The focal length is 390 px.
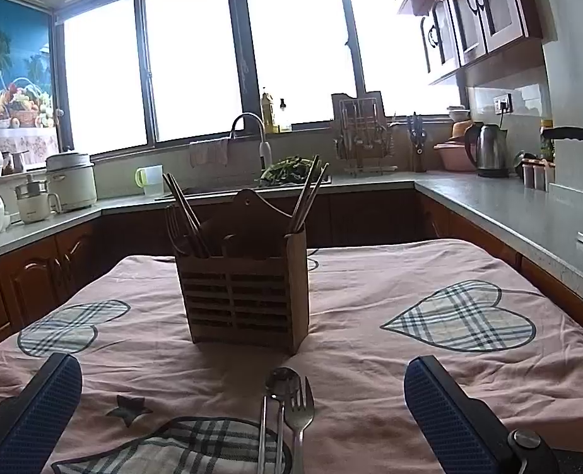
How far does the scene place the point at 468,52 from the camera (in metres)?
1.30

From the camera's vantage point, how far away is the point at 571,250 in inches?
20.06

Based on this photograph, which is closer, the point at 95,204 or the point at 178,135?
the point at 95,204

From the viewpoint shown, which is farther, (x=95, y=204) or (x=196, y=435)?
(x=95, y=204)

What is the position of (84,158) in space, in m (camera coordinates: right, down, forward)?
(-1.069, -0.421, 1.793)

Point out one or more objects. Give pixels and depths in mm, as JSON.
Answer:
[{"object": "slatted wooden utensil holder", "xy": [245, 303], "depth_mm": 444}]

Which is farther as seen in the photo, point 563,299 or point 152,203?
point 152,203

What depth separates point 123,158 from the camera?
222.5cm

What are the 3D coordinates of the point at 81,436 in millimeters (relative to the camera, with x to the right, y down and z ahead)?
(-190, 187, 288)

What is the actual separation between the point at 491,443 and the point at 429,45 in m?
2.12

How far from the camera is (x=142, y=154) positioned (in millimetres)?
2201

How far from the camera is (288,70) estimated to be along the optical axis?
2.21 m

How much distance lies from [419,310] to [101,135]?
2.51 metres

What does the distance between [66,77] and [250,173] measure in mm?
1594

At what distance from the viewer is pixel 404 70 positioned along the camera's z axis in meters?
2.13

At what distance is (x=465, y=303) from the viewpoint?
1.633 ft

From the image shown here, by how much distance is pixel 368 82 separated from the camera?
2175mm

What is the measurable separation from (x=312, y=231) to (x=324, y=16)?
4.655 feet
